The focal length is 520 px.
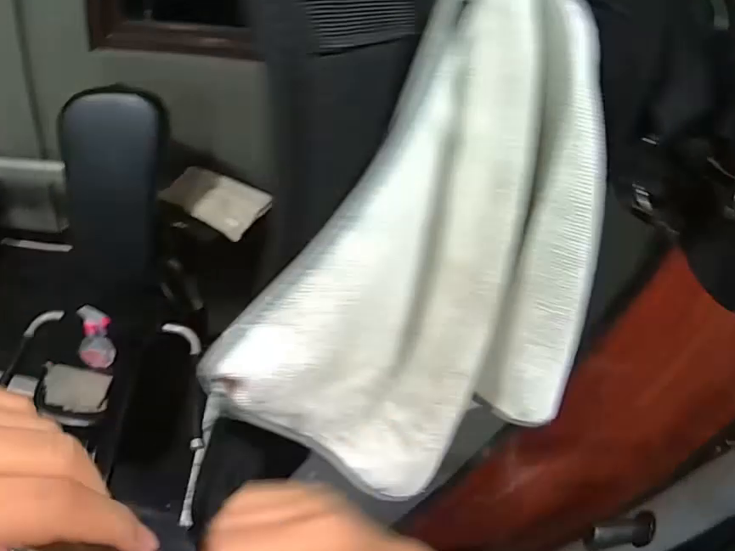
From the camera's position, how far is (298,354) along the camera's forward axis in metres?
0.242

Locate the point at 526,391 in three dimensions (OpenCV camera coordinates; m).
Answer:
(0.108, 0.074, 0.328)

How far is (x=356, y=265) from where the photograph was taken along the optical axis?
0.235 meters

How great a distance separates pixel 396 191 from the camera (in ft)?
0.745

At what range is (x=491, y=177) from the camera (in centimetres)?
24.2

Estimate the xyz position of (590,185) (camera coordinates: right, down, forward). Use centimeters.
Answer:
(11.5, -4.2, 24.3)

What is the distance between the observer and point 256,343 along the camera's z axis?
0.228 metres

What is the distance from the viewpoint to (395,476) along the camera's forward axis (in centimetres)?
32.6

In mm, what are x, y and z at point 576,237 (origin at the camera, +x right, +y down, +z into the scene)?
(113, -18, 261)

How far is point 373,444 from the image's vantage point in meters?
0.315

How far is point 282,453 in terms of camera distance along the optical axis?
339 mm

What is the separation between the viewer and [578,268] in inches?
10.73
